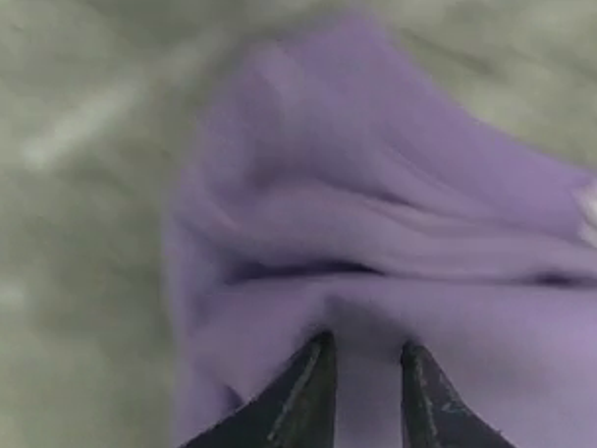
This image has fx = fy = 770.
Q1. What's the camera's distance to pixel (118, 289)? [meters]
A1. Somewhere near 0.156 m.

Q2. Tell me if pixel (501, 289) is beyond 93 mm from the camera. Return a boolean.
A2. True

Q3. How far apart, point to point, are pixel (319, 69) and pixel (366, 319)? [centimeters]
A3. It's about 5.3 cm.

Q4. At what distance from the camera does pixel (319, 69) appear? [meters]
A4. Its depth is about 0.149 m.

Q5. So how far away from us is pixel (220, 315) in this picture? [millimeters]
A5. That's 162 mm.

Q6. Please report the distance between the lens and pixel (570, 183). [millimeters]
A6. Roughly 173 mm.

